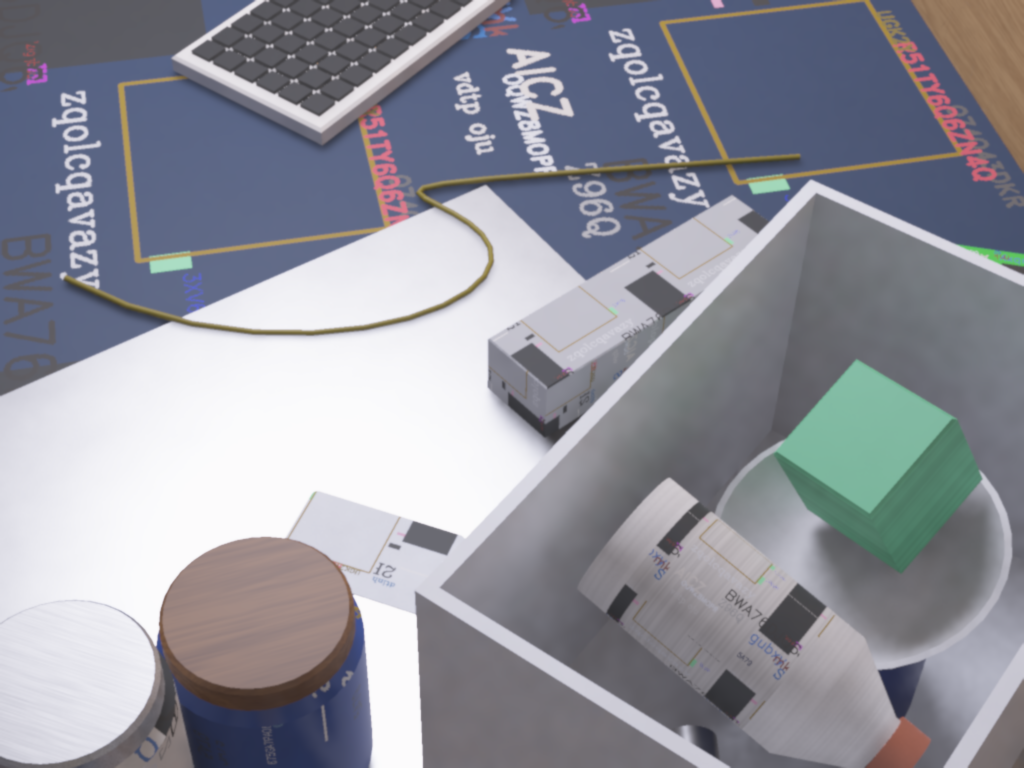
Query: Which is the more faraway one, the surface at [1011, 572] or the jar at [268, 658]?
1) the surface at [1011, 572]
2) the jar at [268, 658]
Result: 1
Query: Which is the more faraway one, the card at [374, 547] or the block at [880, 465]?
1) the block
2) the card
Result: 2
Query: Which is the more faraway one, the surface at [933, 754] or the box at [611, 319]?
1) the box at [611, 319]
2) the surface at [933, 754]
Result: 1
Query: Which is the more faraway one, the surface at [949, 219] or the surface at [630, 598]?
1) the surface at [630, 598]
2) the surface at [949, 219]
Result: 2
Query: Which is the more faraway one, the surface at [924, 97] or the surface at [940, 326]?
1) the surface at [940, 326]
2) the surface at [924, 97]
Result: 2
Query: How far from the camera would you say the surface at [369, 292] is?
1) 100 centimetres
2) 64 centimetres
Result: 1
